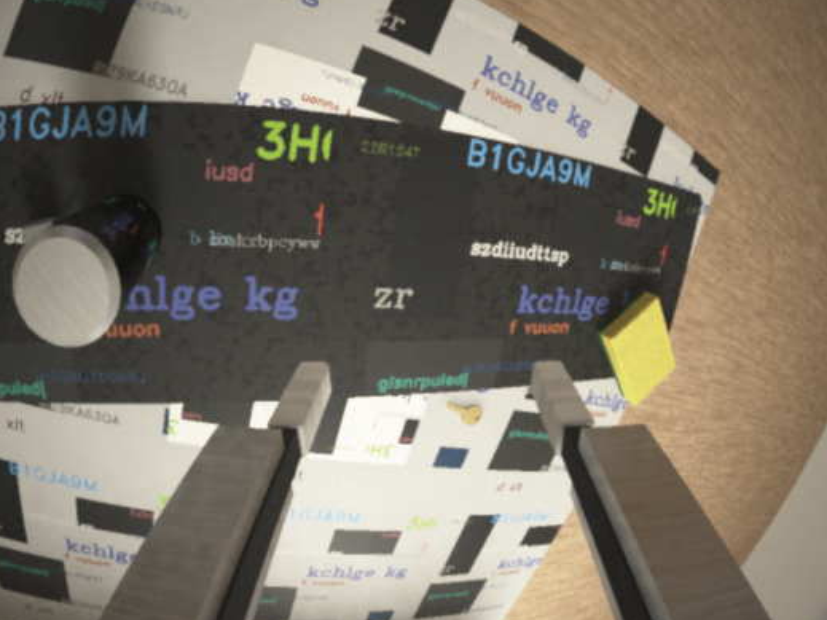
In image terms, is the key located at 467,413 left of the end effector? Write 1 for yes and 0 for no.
0
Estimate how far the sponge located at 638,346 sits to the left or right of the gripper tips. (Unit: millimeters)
right by 210 mm
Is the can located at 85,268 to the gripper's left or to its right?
left
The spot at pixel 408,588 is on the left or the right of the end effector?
left
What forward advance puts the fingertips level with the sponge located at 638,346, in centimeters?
27.9 cm
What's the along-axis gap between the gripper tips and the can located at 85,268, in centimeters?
1.4 cm
